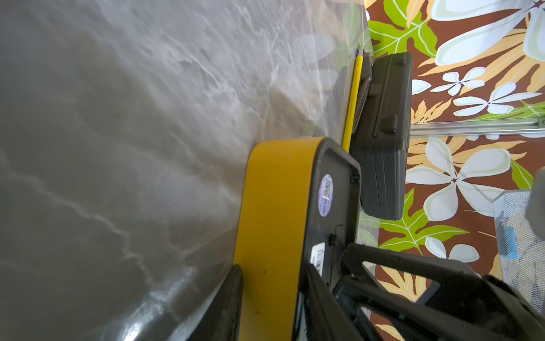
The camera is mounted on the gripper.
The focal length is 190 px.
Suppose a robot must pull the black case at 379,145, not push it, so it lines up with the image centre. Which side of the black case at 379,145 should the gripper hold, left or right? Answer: Left.
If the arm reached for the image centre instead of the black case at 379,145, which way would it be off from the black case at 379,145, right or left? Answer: Left.
